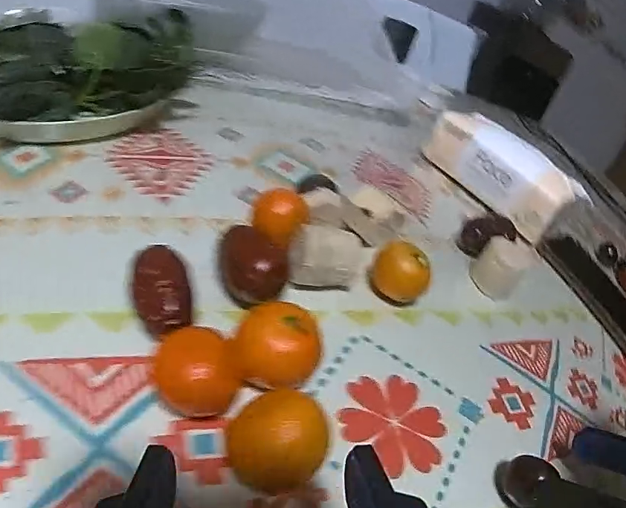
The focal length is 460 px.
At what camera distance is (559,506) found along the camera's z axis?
146mm

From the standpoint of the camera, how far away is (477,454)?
19.1 cm

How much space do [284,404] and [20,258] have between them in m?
0.150

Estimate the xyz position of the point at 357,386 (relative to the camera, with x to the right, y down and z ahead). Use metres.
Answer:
(0.021, 0.059, 0.199)

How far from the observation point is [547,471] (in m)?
0.160

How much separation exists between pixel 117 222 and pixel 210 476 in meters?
0.147

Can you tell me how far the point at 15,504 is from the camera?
110 millimetres

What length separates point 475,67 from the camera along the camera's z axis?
4.888ft

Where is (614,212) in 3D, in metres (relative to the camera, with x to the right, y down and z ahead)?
(0.495, -0.092, 0.633)

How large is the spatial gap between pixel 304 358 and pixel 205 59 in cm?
34.1

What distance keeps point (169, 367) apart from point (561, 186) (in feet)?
1.184

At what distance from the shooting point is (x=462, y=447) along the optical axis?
0.192 meters

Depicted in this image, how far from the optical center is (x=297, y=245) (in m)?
0.228

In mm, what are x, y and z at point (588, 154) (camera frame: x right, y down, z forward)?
(1548, -626, 2203)

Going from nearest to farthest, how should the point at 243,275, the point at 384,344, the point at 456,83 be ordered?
the point at 243,275
the point at 384,344
the point at 456,83

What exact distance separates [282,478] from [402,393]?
0.288 ft

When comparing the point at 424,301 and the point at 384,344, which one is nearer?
the point at 384,344

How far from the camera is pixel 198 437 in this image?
0.155 m

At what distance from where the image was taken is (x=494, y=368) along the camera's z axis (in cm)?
24.0

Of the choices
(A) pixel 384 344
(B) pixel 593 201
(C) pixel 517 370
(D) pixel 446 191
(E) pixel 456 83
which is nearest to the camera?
(A) pixel 384 344

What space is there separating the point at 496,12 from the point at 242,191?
1584mm

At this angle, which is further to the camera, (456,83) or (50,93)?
(456,83)

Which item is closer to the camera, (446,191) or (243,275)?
(243,275)
